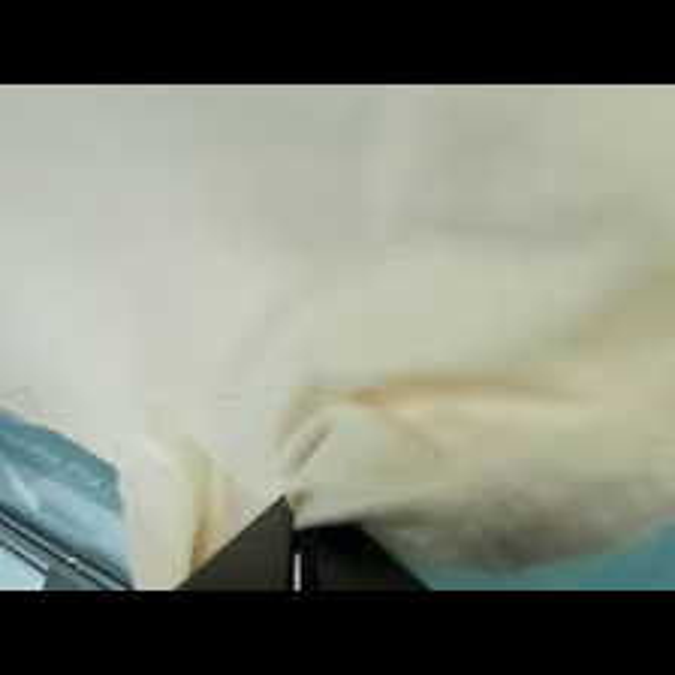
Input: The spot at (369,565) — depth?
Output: The spot at (369,565) sits about 142 mm away.
